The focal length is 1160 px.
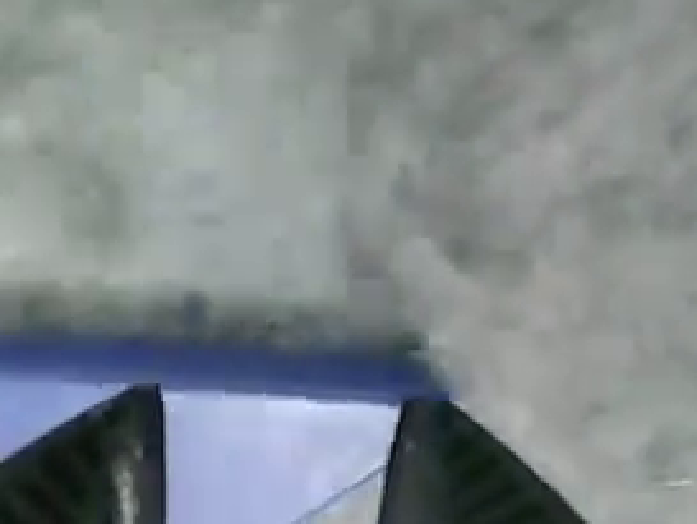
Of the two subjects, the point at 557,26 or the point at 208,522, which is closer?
the point at 557,26

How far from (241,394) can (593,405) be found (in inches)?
1.72

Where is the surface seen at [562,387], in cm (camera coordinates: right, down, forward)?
(2.6, 1.5, 14.5)

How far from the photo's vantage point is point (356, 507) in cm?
15.4

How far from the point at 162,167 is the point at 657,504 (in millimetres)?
78

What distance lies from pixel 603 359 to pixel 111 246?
60mm

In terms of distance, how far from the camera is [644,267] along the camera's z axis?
137mm

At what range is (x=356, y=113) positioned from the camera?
12.6 centimetres

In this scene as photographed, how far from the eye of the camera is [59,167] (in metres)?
0.127

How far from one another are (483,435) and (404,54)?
0.131 feet

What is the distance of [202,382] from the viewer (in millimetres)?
136

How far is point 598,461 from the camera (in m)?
0.152

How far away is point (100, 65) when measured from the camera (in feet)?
0.399

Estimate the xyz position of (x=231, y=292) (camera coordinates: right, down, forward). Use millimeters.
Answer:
(-14, 4, 137)

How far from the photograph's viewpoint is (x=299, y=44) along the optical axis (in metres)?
0.122

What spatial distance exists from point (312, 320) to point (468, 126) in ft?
0.099

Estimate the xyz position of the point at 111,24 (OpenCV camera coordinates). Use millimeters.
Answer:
(-25, -25, 119)

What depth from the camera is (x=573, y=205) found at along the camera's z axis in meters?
0.133
